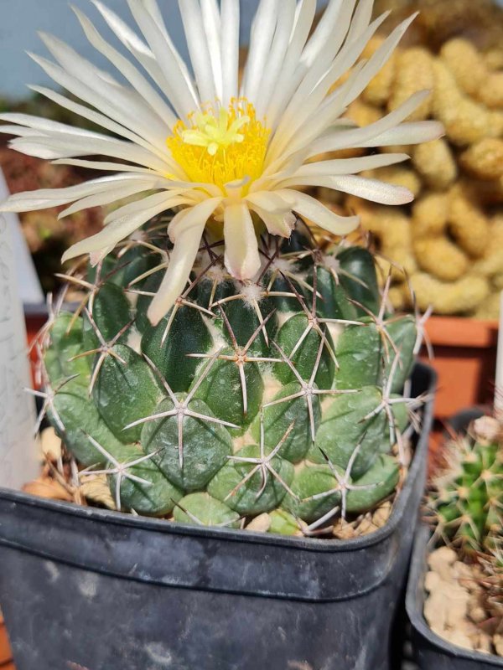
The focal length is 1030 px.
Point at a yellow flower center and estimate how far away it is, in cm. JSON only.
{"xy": [220, 144], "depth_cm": 17.5}
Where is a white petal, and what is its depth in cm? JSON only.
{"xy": [87, 148], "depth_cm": 17.2}
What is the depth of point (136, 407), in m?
0.18
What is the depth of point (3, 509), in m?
0.17
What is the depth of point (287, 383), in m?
0.18
